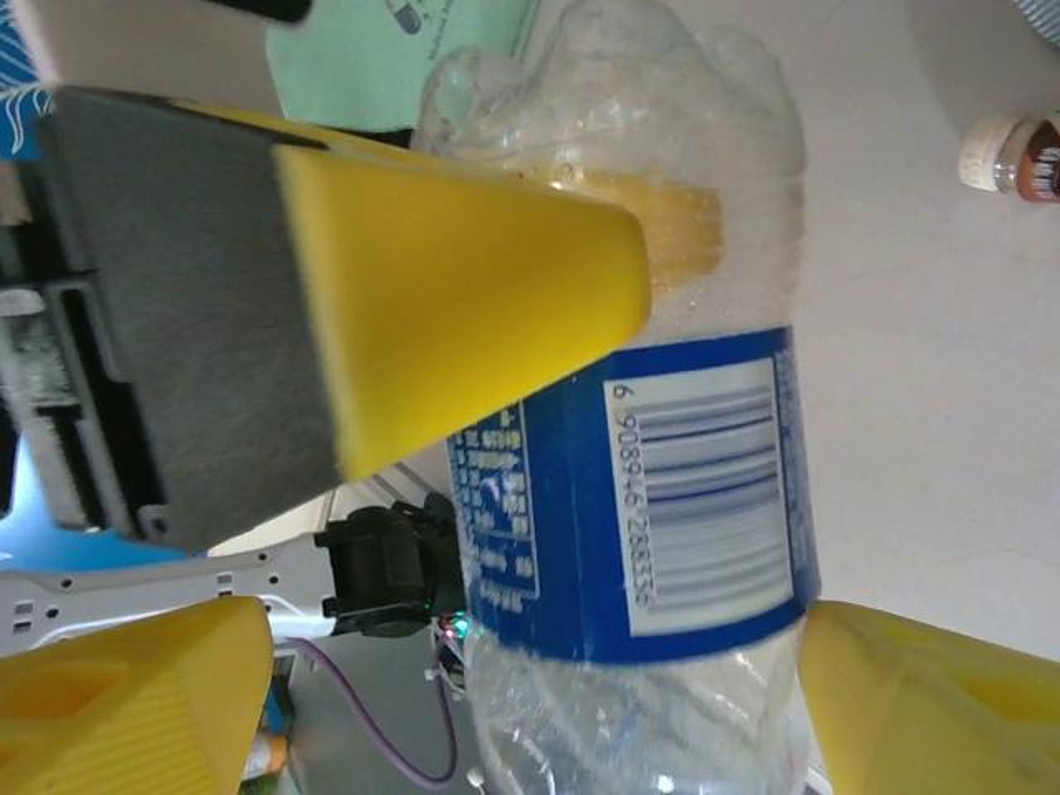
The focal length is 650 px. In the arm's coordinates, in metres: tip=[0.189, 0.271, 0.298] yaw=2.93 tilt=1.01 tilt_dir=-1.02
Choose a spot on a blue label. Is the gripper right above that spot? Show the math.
Blue label: at (696, 481)
Spot straight below the gripper: (536, 630)
Gap right in the picture ≈ 0.025 m
Gap up in the picture ≈ 0.021 m
Picture right, in the arm's axes = (cos(yaw), sin(yaw)) = (cos(2.93), sin(2.93)) = (-0.978, 0.210)
Picture up, in the arm's axes = (-sin(yaw), cos(yaw)) = (-0.210, -0.978)
Move = gap right × picture right + gap up × picture up = 0.025 × (-0.978, 0.210) + 0.021 × (-0.210, -0.978) = (-0.029, -0.015) m
Target = tip + move = (0.189, 0.271) + (-0.029, -0.015) = (0.160, 0.256) m
Length of the move = √((-0.029)² + (-0.015)²) = 0.033 m
Lined up (within 0.02 m)? 0.033 ≥ 0.02, so no
